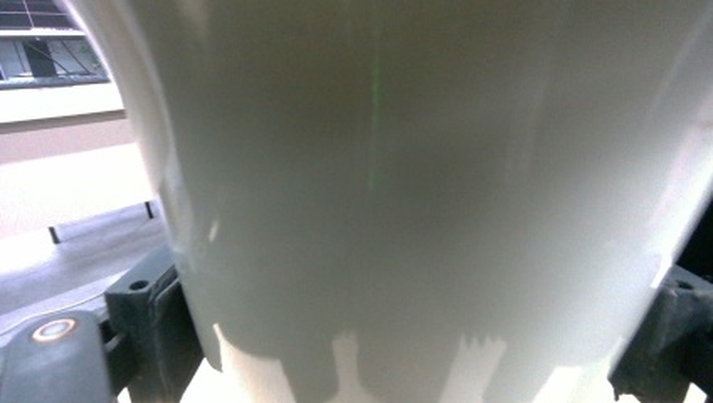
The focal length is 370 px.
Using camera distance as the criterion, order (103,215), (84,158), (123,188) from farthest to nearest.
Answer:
(103,215)
(123,188)
(84,158)

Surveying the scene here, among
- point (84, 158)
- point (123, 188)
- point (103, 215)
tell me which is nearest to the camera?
point (84, 158)

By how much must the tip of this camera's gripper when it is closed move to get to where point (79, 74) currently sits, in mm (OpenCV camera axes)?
(-1122, -519, 1341)

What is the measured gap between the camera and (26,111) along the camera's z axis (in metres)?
1.111

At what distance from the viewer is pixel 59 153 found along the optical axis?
47.09 inches

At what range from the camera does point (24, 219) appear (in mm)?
1192

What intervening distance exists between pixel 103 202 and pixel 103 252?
1.676 ft

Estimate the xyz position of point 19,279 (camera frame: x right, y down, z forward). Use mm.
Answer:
(-1421, 328, 1526)

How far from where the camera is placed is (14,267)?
1.595 metres

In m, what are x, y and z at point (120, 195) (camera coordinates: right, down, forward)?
(-0.898, -0.024, 1.376)

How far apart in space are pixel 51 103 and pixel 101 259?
79.3 cm

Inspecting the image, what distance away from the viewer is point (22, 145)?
1124 millimetres

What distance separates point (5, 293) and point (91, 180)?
65.9 centimetres

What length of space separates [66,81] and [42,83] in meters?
0.066

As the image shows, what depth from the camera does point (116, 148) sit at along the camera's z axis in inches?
51.64

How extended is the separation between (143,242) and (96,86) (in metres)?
0.799

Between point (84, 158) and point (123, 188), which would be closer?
point (84, 158)

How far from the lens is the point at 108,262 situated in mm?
1643

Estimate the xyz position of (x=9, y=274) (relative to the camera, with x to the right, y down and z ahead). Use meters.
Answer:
(-1.489, 0.312, 1.555)

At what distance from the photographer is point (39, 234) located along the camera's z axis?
185.1 cm

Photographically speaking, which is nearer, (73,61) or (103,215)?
(73,61)

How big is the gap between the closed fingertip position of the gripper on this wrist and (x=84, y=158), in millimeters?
1489

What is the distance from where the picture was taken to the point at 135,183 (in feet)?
4.586

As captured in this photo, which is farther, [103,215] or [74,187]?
[103,215]

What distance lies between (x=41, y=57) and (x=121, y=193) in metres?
0.613
